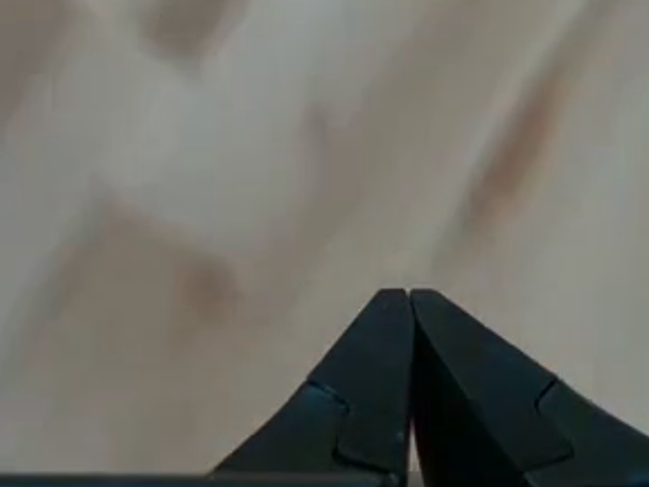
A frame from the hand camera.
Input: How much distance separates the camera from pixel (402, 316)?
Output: 3.7 inches
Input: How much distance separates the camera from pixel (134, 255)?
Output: 8.0 inches
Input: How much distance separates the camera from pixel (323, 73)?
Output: 8.5 inches
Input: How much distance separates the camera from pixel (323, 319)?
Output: 8.6 inches
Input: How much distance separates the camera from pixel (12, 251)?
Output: 7.7 inches
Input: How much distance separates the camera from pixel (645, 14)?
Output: 9.6 inches
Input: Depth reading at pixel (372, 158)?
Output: 8.7 inches
